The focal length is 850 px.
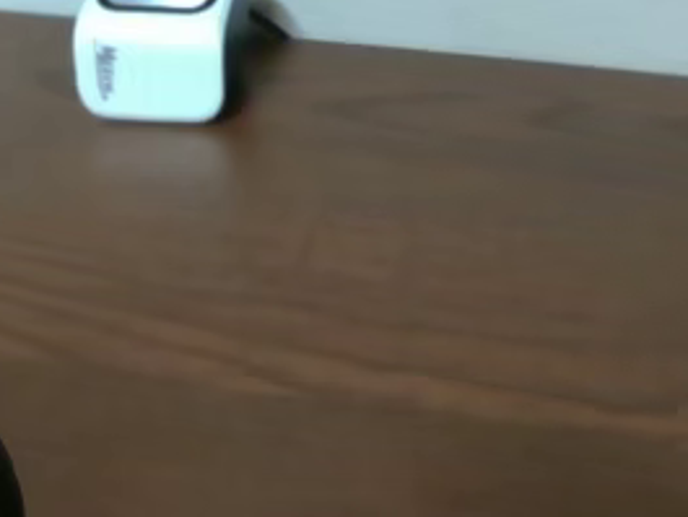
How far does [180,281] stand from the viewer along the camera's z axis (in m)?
0.396

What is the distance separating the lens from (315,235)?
425 millimetres

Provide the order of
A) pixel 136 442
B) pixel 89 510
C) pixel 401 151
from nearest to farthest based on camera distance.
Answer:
pixel 89 510
pixel 136 442
pixel 401 151

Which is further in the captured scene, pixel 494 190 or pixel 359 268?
pixel 494 190

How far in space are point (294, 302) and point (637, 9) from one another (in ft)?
1.121

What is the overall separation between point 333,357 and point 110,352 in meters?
0.091

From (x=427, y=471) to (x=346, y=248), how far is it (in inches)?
5.47

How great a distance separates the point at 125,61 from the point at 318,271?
0.639 ft

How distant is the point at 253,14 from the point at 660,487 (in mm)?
459

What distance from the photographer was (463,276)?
1.302ft

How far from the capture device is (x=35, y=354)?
1.179 feet

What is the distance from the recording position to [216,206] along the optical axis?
44.5cm

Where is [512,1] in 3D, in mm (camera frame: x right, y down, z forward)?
(120, -181, 574)

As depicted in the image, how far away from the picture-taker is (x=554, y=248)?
41.5cm

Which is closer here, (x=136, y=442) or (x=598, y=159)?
(x=136, y=442)

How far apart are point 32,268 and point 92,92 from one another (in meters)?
0.151

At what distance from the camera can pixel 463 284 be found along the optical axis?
1.284 ft

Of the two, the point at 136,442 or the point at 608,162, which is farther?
the point at 608,162

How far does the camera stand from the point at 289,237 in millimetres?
423

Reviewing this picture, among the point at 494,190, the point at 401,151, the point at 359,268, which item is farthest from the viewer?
the point at 401,151

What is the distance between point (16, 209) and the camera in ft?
1.457

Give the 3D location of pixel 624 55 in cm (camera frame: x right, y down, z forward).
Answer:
(20.1, -14.5, 57.7)

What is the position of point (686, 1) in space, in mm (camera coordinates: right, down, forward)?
(235, -176, 545)
